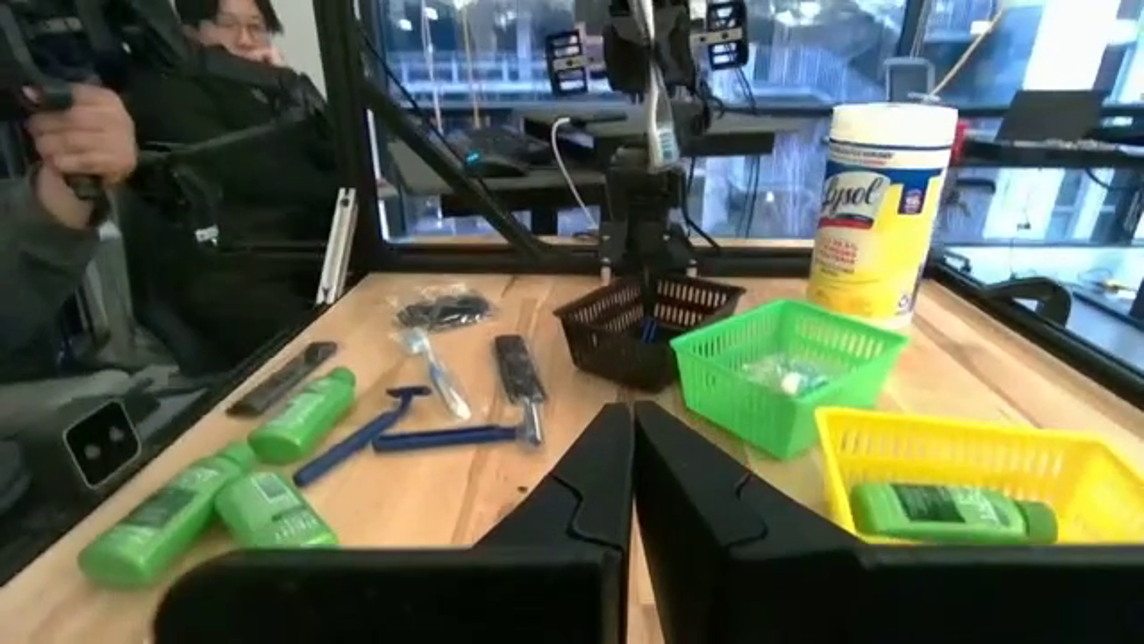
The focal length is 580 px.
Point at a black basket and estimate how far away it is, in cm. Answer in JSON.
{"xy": [630, 315], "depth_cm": 57.1}
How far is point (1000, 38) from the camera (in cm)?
312.7
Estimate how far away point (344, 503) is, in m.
0.348
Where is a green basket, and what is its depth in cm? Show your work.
Location: (848, 347)
Edges: (672, 341), (867, 406)
Span in the image = √((867 - 672)² + (406 - 341)²) = 206 px
True span ≈ 15.0 cm
Depth = focal length · true span / span in the image = 580 · 15.0 / 206 = 42.2 cm
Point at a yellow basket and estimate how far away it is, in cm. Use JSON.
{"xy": [1059, 467], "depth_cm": 31.7}
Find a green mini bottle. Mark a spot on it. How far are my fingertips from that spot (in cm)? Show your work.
Where the fingertips would meet: at (639, 421), depth ≈ 10.9 cm
Green mini bottle: at (133, 553), depth ≈ 28.2 cm
Forward = object depth - fingertip depth = 28.2 - 10.9 = 17.3 cm
Right of the fingertips ≈ -23.2 cm
Down from the fingertips ≈ 9.5 cm
Distance = √(forward² + right² + down²) = √(17.3² + (-23.2)² + 9.5²) = 30.5 cm
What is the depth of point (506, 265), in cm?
74.2
